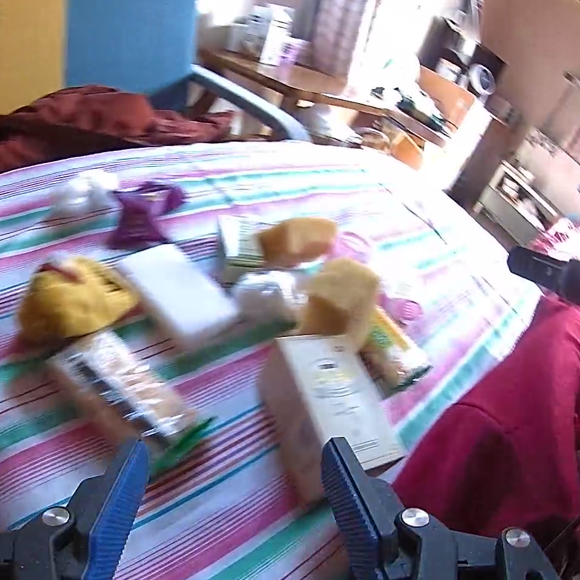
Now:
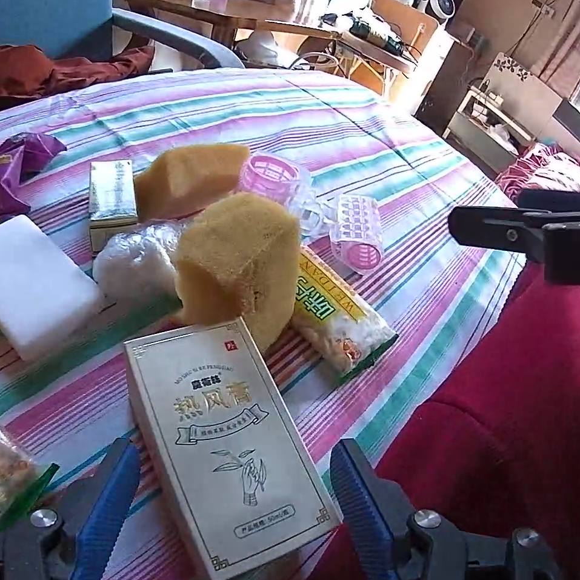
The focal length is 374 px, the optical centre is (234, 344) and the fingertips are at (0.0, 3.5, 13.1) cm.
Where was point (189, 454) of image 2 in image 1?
[321, 404]
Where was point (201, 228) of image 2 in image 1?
[323, 275]
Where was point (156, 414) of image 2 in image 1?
[301, 379]
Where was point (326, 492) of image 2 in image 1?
[395, 440]
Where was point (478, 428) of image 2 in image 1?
[492, 422]
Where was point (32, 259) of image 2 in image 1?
[183, 277]
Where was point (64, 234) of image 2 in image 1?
[201, 265]
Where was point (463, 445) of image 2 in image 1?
[478, 436]
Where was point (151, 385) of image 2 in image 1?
[297, 363]
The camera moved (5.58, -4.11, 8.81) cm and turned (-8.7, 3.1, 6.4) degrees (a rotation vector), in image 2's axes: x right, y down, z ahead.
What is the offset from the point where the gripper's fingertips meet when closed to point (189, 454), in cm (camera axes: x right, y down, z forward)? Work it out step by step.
Match in image 1: (321, 404)
Lens distortion: small
Without the rotation = (321, 404) rotated by (8.7, -3.1, -6.4) degrees = (302, 338)
Shift in y = 338 − 454 = -116 px
Pixels from centre = 338 − 344 = -6 px
Depth = (focal length × move down − pixels from centre × move ahead) ÷ shift = (374 × (-4.11) − (-6) × 8.81) ÷ (-116) = (-1537.14 − (-52.86)) ÷ (-116) = -1484.28 ÷ (-116) = 12.8 cm
Right of the camera = (x − centre x) × depth ÷ focal length = (189 − 234) × 12.8 ÷ 374 = -1.5 cm
Down from the camera = (y − centre y) × depth ÷ focal length = (454 − 344) × 12.8 ÷ 374 = 3.8 cm
Offset = (right, down, depth) − fingertips = (-1.5, 3.8, 12.8) − (0.0, 3.5, 13.1) = (-1.5, 0.3, -0.3) cm
If I closed now, would that point be between the fingertips? yes
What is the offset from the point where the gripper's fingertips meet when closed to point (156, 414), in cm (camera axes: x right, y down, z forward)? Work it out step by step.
Match in image 1: (301, 379)
Lens distortion: small
Without the rotation = (301, 379) rotated by (8.7, -3.1, -6.4) degrees = (281, 316)
Shift in x = 281 − 156 = 125 px
Pixels from centre = 281 − 234 = 47 px
Depth = (focal length × move right − pixels from centre × move ahead) ÷ shift = (374 × 5.58 − 47 × 8.81) ÷ 125 = (2086.92 − 414.07) ÷ 125 = 1672.85 ÷ 125 = 13.4 cm
Right of the camera = (x − centre x) × depth ÷ focal length = (156 − 234) × 13.4 ÷ 374 = -2.8 cm
Down from the camera = (y − centre y) × depth ÷ focal length = (414 − 344) × 13.4 ÷ 374 = 2.5 cm
Offset = (right, down, depth) − fingertips = (-2.8, 2.5, 13.4) − (0.0, 3.5, 13.1) = (-2.8, -1.0, 0.3) cm
If I closed now, would that point be between the fingertips? maybe
